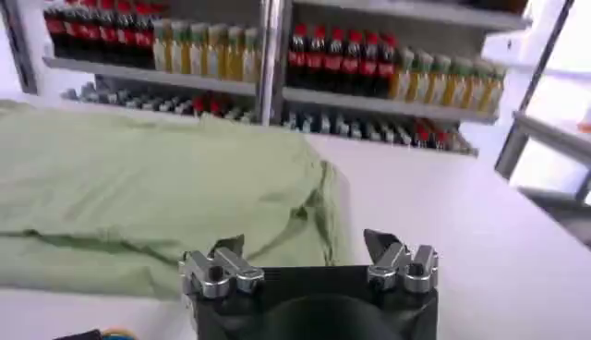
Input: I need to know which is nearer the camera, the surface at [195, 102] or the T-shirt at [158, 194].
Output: the T-shirt at [158, 194]
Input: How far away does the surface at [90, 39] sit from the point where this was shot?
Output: approx. 4.0 ft
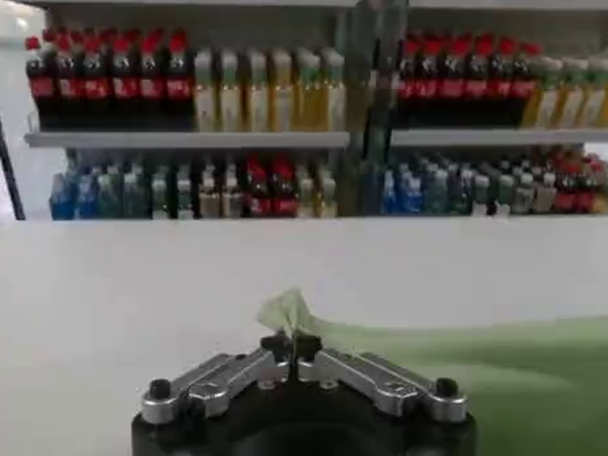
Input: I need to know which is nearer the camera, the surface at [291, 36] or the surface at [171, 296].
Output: the surface at [171, 296]
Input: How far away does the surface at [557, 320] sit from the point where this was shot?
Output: approx. 1.3 ft
